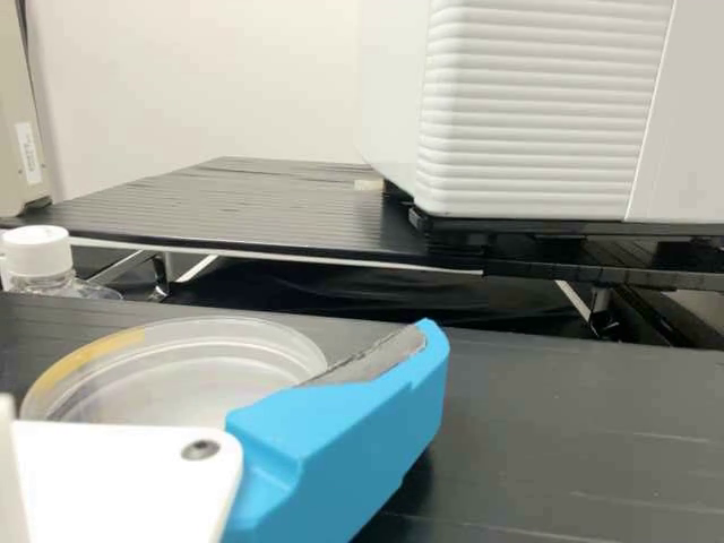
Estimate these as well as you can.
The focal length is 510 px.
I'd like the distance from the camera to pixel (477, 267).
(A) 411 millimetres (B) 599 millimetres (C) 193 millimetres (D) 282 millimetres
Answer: A
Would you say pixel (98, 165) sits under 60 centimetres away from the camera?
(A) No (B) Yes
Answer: A
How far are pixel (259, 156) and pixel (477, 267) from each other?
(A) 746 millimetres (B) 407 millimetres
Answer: A
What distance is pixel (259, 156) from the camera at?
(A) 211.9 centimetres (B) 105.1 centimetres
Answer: B
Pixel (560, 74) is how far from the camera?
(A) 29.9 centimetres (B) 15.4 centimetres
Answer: A
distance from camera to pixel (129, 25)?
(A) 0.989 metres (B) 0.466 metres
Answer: A
